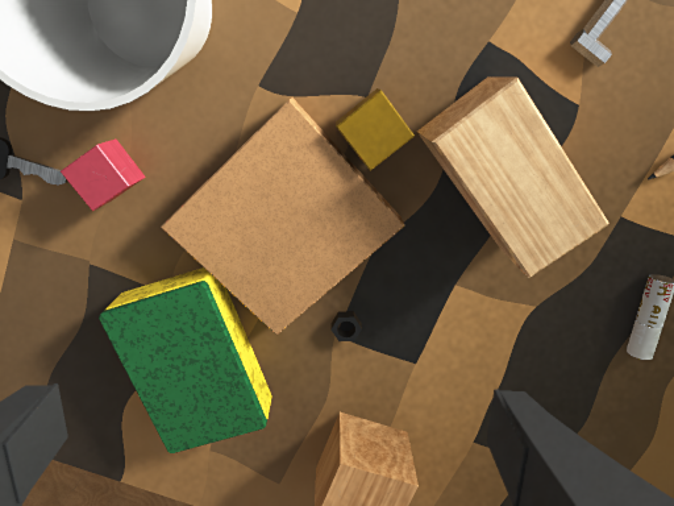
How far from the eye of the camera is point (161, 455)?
349 mm

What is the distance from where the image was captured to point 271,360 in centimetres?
32.6

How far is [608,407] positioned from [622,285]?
8.7 centimetres

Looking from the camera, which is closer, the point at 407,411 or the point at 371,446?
the point at 371,446

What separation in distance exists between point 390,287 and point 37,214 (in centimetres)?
20.7

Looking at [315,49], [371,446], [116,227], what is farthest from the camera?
[371,446]

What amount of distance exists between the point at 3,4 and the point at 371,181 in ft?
0.599

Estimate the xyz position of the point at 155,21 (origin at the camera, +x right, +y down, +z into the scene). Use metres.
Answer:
(-0.090, -0.115, 0.258)

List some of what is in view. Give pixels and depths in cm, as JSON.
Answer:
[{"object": "block", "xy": [374, 129], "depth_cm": 25.3}, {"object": "cube", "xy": [365, 465], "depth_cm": 29.8}, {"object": "box", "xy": [283, 219], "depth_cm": 27.5}, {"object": "key", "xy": [26, 165], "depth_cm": 28.2}, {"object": "nut", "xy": [346, 334], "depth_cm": 31.5}, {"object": "sponge", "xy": [188, 360], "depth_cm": 29.0}]

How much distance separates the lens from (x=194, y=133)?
280 millimetres

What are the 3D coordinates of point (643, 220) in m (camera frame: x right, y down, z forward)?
(0.175, -0.018, 0.297)

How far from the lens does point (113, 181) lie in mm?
263

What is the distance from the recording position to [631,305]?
314 mm

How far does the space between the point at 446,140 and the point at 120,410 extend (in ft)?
0.871

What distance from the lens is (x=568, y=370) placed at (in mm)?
329

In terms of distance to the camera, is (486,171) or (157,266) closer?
(486,171)

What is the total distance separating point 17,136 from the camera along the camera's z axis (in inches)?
11.03

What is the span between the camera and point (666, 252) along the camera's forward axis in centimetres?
30.3
